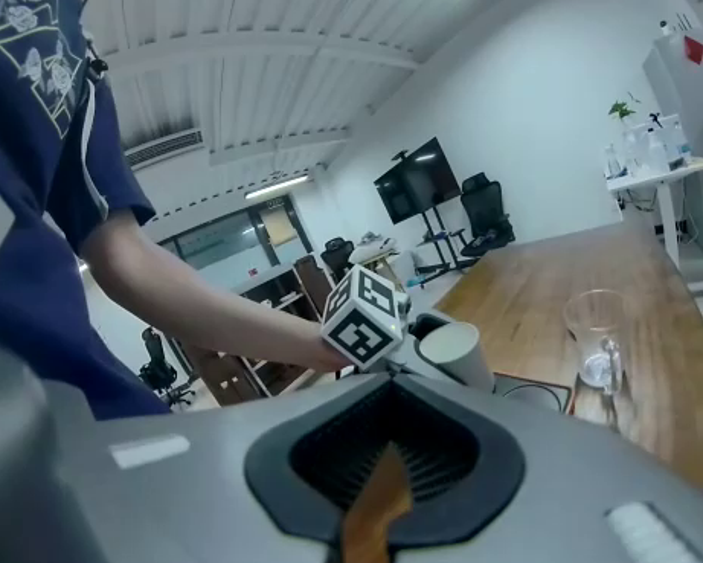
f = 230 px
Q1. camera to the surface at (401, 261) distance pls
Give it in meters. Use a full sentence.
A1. Along the camera's viewing axis, the surface at (401, 261) is 3.71 m out.

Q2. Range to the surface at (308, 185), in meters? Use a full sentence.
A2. Judging by eye, the surface at (308, 185) is 4.71 m from the camera.

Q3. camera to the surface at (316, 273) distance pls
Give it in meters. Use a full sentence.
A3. The camera is separated from the surface at (316, 273) by 2.17 m.

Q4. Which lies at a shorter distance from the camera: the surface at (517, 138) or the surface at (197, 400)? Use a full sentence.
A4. Between the surface at (517, 138) and the surface at (197, 400), the lens is nearest to the surface at (517, 138).

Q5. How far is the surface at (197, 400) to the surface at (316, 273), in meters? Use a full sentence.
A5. Going straight from the surface at (197, 400) to the surface at (316, 273) covers 2.84 m.

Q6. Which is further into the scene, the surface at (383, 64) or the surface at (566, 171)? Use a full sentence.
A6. Between the surface at (383, 64) and the surface at (566, 171), the object deeper in the scene is the surface at (383, 64).

